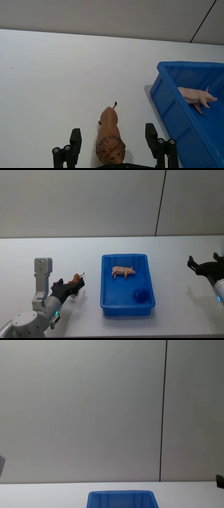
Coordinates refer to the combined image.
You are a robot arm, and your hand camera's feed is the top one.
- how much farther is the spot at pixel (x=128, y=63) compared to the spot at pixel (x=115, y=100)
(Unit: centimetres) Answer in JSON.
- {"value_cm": 8}
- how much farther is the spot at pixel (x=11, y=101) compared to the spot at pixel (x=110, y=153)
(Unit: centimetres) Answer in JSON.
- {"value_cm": 7}
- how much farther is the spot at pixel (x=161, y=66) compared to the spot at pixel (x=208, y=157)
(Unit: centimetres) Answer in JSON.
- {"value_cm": 9}
